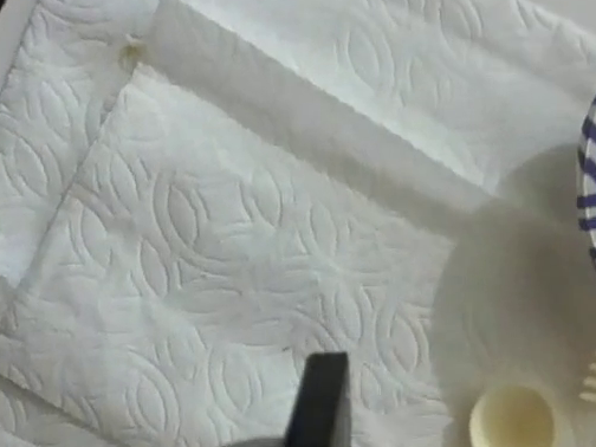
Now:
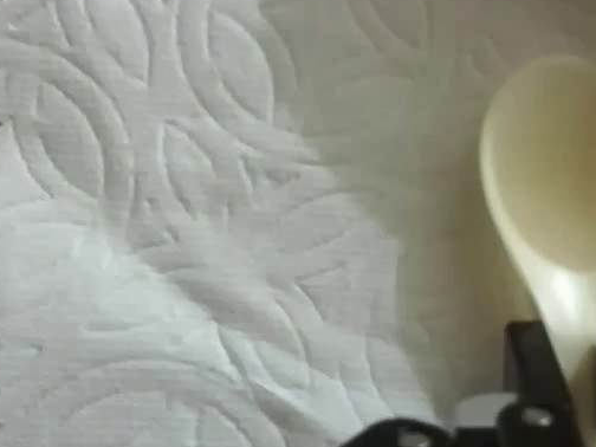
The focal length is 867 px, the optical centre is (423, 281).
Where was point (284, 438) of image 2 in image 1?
out of view
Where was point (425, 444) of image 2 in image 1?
on the gripper
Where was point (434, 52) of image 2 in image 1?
[500, 357]
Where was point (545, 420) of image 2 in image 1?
on the gripper
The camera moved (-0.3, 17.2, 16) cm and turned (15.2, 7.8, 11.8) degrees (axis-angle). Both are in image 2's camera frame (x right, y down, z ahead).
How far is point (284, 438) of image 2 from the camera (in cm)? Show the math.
Same point in image 1: out of view, so can't triangulate
Depth ~ 17.4 cm
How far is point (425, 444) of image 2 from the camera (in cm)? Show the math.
Same point in image 1: it moves with the camera, so can't triangulate
Depth ~ 12.0 cm
